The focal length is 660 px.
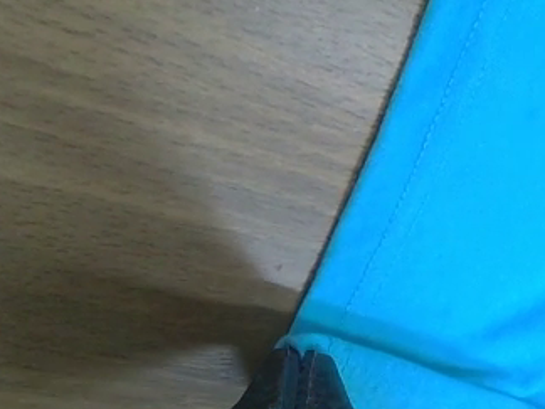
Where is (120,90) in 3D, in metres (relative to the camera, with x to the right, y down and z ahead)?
(-0.028, -0.021, 0.131)

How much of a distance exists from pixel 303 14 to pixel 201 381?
0.086 m

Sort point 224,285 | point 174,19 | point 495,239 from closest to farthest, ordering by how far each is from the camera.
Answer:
point 174,19
point 224,285
point 495,239

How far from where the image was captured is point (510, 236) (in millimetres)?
174

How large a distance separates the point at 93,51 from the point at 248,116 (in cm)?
3.2

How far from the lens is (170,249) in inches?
5.66

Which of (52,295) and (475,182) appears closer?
(52,295)

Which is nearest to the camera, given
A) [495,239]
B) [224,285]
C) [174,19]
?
[174,19]

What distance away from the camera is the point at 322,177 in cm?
15.1

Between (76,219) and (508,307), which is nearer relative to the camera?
(76,219)

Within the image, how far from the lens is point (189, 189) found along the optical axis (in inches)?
5.56

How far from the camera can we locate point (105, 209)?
137mm

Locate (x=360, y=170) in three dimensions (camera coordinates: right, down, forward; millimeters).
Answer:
(21, -8, 154)

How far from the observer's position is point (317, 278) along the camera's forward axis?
15.9 centimetres

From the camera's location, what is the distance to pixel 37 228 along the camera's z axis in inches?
5.24

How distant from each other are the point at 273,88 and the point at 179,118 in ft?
0.067

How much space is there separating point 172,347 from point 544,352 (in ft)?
0.373

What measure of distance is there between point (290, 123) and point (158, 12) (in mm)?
34

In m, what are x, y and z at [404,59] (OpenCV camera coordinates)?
(0.030, -0.032, 0.150)

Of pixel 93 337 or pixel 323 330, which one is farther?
pixel 323 330

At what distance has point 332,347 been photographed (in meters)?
0.166

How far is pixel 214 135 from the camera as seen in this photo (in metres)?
0.140

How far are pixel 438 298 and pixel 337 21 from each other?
7.6 cm
